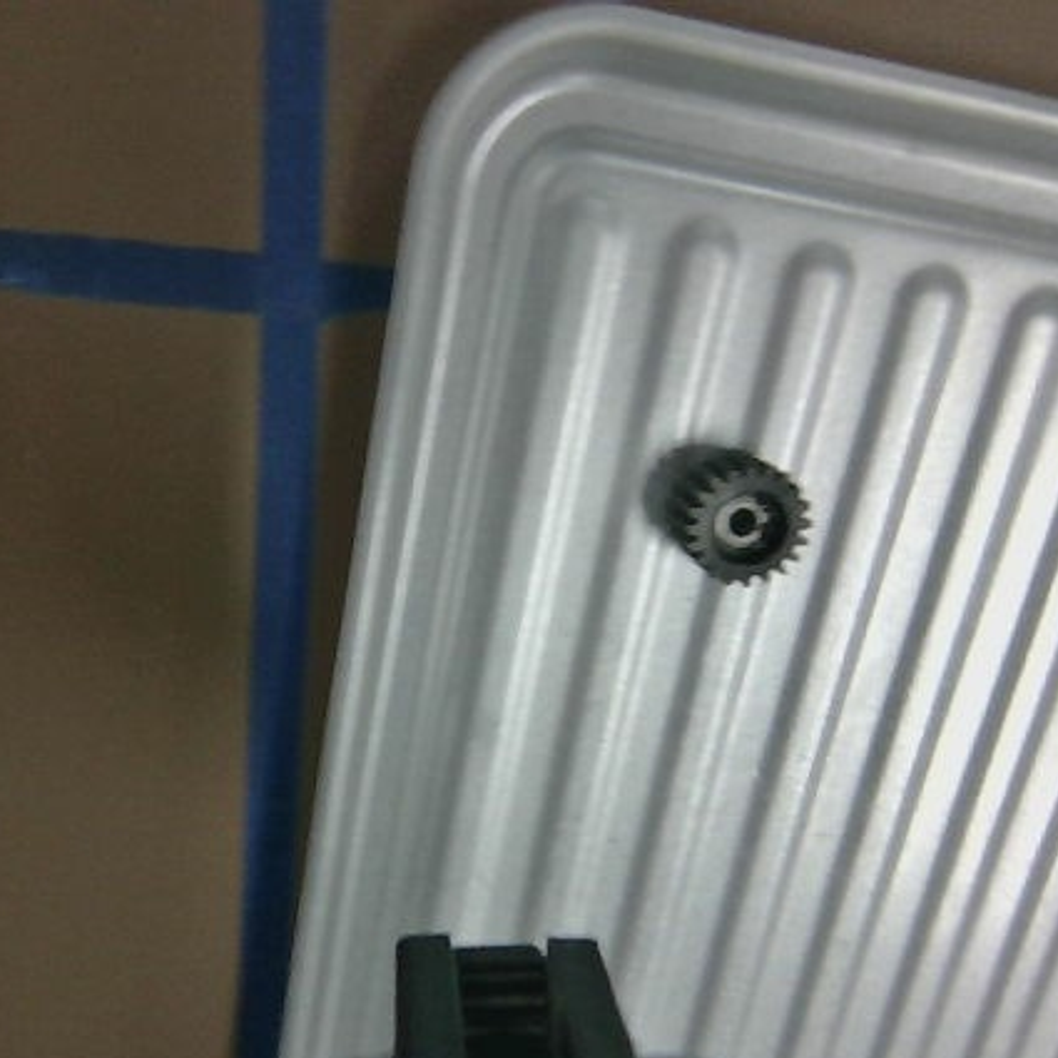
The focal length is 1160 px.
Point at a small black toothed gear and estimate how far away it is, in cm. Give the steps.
Position in the image: (738, 511)
Edges: (670, 485), (797, 548)
Apparent size = sqrt((797 - 670)^2 + (548 - 485)^2) = 142 px
Real size: about 2.4 cm
Distance from the camera = focal length * real size / apparent size = 1160 * 2.4 / 142 = 19.6 cm
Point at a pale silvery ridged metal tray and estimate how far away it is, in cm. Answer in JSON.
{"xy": [865, 807], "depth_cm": 22.4}
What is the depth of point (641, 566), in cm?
20.7
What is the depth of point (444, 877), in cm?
22.5
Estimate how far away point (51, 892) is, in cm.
22.3
